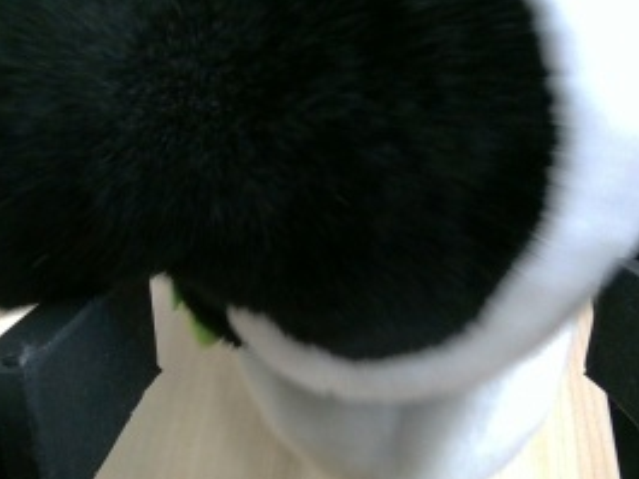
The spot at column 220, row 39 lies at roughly 78 mm from the camera.
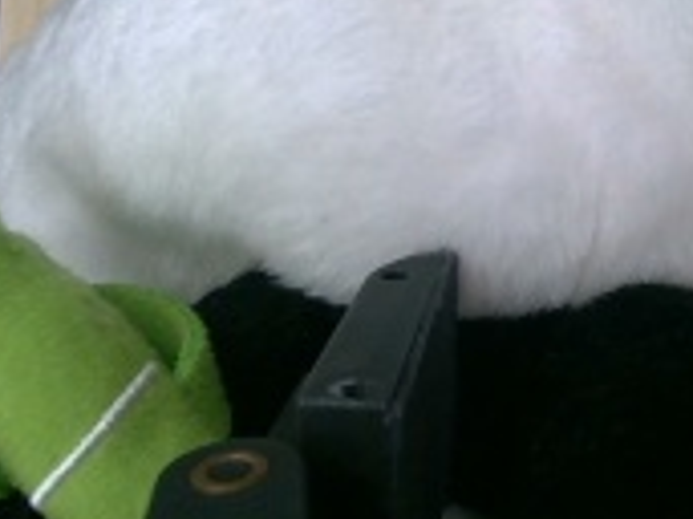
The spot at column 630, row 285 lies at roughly 115 mm from the camera.
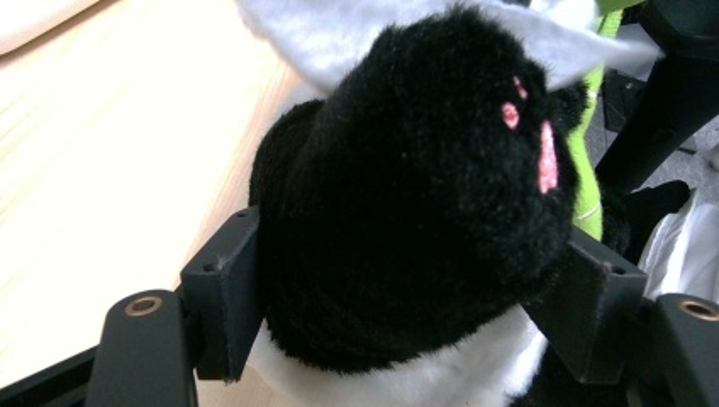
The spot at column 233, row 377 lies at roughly 75 mm from the camera.
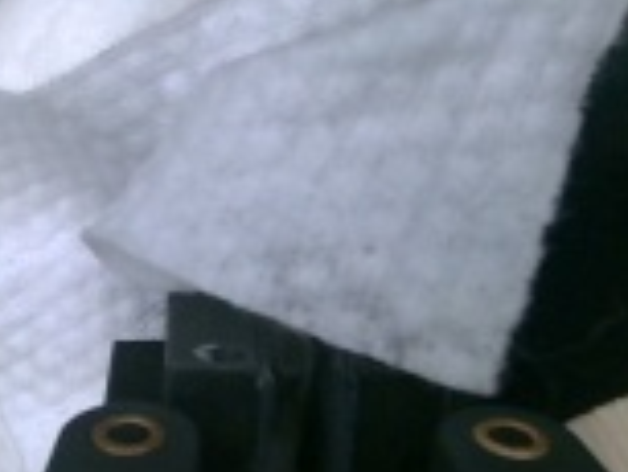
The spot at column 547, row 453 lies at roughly 72 mm from the camera.
